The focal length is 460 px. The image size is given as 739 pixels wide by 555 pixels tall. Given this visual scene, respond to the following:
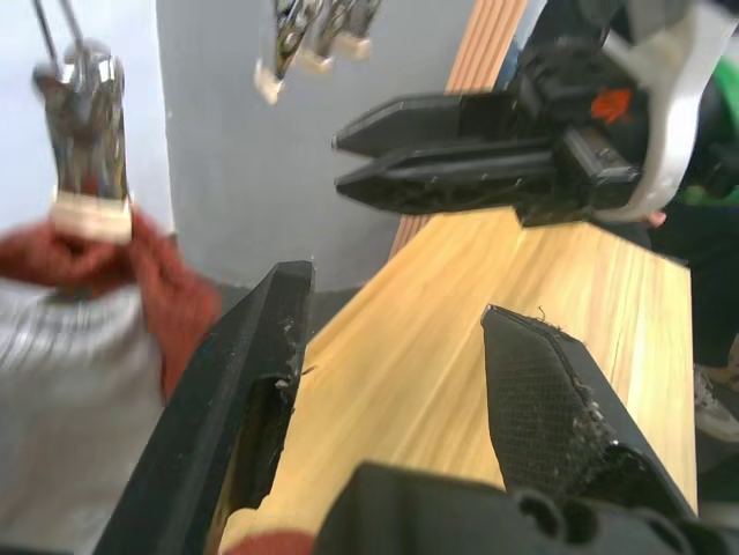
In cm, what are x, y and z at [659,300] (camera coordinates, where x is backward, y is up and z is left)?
(-40.7, -2.0, -26.1)

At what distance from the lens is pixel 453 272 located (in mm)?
412

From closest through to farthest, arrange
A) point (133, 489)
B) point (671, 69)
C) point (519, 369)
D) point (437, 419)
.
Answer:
point (133, 489), point (519, 369), point (671, 69), point (437, 419)

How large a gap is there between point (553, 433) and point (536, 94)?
0.120 meters

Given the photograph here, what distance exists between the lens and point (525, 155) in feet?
0.470

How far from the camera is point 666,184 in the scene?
0.140 meters

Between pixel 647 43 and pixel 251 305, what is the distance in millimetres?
142

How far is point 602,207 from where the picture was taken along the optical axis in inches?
5.66

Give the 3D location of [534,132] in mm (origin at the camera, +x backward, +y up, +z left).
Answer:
(-153, 48, -55)

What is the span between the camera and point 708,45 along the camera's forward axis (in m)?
0.127

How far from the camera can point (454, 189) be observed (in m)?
0.140

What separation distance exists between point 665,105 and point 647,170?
0.019m

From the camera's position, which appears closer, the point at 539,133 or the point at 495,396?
the point at 495,396

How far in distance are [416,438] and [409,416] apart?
1.6cm

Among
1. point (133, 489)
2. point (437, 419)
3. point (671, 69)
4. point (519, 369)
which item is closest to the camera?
point (133, 489)

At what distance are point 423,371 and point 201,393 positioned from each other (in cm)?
27.9

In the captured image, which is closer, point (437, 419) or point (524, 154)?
point (524, 154)

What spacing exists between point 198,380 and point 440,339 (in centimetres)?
30.0

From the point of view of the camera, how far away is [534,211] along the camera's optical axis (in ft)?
0.507

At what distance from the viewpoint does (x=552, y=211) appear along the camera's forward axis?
15.4cm

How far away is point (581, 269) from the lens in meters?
0.420

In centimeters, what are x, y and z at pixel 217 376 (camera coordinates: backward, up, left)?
(-6.3, -1.4, 2.1)
